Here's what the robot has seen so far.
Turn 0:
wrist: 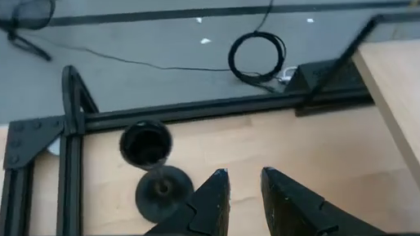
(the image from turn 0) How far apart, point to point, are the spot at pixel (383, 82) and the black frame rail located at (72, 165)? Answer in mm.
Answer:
They're about 333 mm apart.
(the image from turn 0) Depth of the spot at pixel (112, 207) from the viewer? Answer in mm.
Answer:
Estimated at 302 mm.
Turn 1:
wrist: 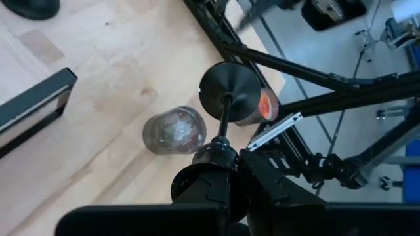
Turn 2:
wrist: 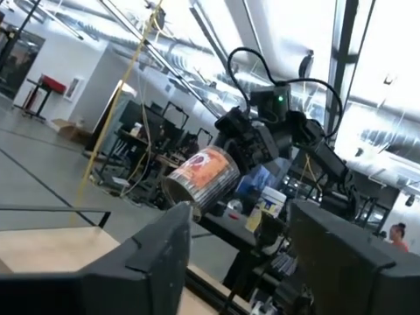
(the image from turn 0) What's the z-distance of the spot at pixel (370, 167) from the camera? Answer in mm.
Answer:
About 355 mm from the camera.
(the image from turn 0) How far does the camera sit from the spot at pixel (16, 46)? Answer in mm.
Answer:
Roughly 1426 mm.
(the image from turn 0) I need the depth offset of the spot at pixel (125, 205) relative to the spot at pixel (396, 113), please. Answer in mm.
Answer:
I'd say 84 mm.
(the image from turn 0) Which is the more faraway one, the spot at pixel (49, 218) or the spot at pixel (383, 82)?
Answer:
The spot at pixel (49, 218) is more distant.
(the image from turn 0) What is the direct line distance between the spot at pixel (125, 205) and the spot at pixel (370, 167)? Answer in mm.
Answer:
About 327 mm.
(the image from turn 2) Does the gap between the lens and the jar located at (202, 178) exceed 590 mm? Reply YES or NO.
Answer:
NO.
